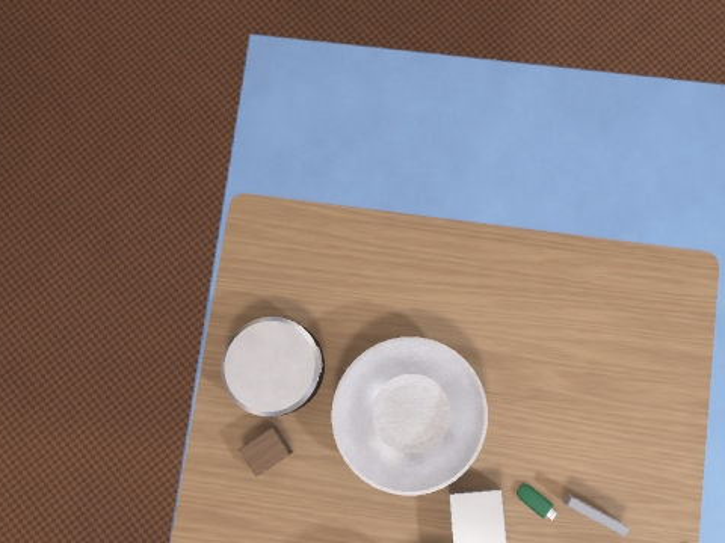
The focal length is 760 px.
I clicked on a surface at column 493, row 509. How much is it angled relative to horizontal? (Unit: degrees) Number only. 0
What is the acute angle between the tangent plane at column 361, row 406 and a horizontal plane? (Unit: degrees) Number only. 43
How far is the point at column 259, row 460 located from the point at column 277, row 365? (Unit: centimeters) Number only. 8.3
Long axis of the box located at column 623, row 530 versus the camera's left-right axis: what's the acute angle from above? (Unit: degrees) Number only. 29
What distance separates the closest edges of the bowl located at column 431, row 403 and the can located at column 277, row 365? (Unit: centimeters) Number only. 2.1
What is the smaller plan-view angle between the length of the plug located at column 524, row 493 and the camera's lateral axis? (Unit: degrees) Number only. 40
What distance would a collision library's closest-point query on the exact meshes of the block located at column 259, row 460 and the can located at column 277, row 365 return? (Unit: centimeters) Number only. 0.9
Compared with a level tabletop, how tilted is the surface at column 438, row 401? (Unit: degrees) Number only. 3
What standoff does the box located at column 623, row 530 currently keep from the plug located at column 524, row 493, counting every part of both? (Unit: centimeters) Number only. 0.8
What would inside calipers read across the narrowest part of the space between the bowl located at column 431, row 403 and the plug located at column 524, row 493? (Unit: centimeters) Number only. 5.8
